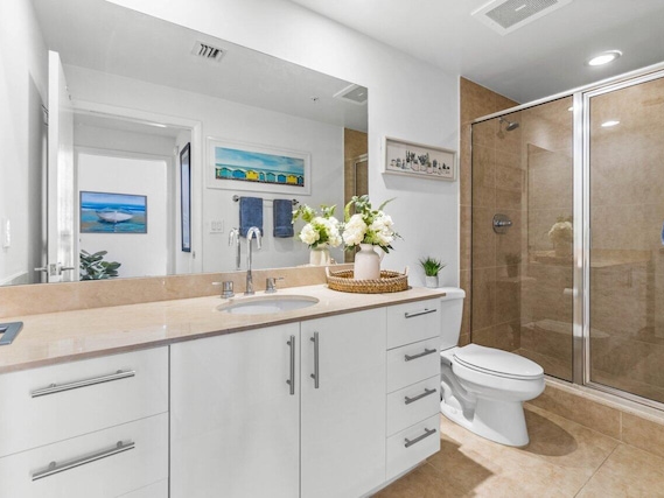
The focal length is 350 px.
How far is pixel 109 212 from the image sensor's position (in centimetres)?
140

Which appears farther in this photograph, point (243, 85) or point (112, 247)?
point (243, 85)

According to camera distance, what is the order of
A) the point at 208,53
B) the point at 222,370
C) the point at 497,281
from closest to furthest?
the point at 222,370 < the point at 208,53 < the point at 497,281

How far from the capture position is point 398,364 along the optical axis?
1505mm

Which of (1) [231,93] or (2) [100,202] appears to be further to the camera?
(1) [231,93]

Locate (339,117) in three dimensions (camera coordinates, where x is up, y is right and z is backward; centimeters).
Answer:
(77, 4, -203)

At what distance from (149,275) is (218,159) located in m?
0.61

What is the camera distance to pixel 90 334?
1.02m

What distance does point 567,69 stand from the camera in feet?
8.36

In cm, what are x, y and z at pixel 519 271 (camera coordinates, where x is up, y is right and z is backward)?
(-17, 144, -263)

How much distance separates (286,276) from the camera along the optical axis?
184 cm

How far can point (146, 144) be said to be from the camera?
1.48 metres

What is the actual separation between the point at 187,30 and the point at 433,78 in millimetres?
1697

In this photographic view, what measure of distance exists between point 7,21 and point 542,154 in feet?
9.47

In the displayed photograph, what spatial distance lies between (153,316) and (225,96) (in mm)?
1070

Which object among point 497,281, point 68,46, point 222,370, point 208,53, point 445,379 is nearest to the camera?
point 222,370

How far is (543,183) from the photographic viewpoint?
2.48m

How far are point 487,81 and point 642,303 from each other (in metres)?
1.94

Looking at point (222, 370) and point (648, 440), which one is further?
point (648, 440)

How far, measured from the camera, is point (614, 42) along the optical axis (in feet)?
7.14

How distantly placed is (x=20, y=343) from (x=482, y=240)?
2708 millimetres

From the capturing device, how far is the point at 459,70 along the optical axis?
2.59 meters

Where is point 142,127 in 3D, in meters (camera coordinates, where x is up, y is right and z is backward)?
(0.50, -0.78, -1.47)
